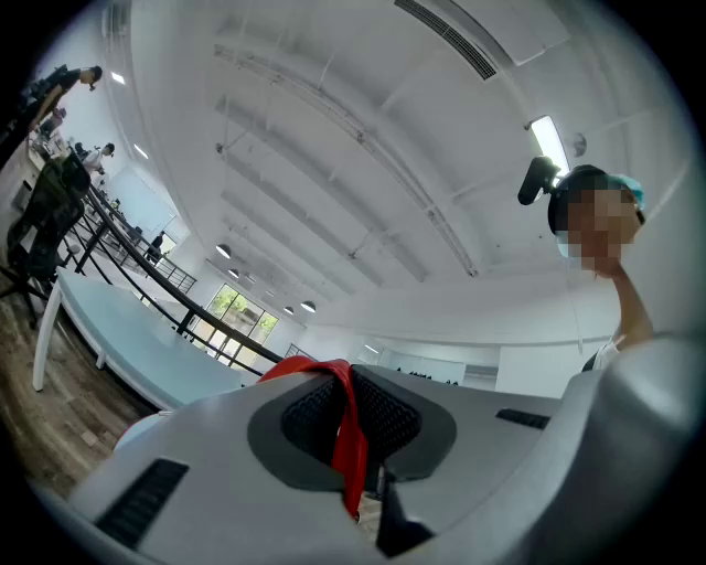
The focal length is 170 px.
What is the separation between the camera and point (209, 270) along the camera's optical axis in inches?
287.48

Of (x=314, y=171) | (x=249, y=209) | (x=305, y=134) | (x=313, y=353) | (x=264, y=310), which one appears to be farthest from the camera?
(x=264, y=310)

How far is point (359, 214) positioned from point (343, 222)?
0.69m

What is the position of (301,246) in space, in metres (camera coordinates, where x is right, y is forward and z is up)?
(-1.753, 5.506, 1.243)

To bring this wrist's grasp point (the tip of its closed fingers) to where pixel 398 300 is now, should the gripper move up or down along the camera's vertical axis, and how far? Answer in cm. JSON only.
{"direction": "down", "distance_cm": 44.0}

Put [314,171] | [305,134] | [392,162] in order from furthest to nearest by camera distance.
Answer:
[314,171], [305,134], [392,162]

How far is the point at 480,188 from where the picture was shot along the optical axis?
1.75 metres

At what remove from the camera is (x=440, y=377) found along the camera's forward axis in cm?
409.8

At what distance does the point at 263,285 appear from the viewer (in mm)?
8125

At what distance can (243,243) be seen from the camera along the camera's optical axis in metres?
6.44

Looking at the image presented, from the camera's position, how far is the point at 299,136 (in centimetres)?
228.0

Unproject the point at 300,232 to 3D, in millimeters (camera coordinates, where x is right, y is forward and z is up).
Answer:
(-1593, 4843, 1545)

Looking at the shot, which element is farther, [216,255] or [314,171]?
[216,255]

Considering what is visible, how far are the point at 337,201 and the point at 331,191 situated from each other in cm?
22.1

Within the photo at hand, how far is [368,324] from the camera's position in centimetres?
482.5

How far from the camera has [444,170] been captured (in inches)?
71.34

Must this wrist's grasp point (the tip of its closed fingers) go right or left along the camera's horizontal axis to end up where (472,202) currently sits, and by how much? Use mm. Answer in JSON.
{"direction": "right", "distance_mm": 1733}

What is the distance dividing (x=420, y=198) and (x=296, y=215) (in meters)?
3.13

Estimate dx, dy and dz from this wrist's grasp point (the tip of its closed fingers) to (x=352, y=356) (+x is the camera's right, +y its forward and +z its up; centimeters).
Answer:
(-2.0, 500.7, -235.0)

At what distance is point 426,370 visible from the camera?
4573 mm

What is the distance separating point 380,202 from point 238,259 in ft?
25.96

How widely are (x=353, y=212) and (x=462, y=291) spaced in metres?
2.76

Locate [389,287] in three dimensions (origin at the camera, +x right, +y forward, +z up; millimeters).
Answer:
(1135, 5011, -144)

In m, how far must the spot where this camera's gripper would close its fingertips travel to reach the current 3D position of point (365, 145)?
2.60

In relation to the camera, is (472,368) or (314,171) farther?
(472,368)

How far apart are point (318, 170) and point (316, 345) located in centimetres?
645.8

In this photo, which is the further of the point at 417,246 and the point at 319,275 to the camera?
the point at 319,275
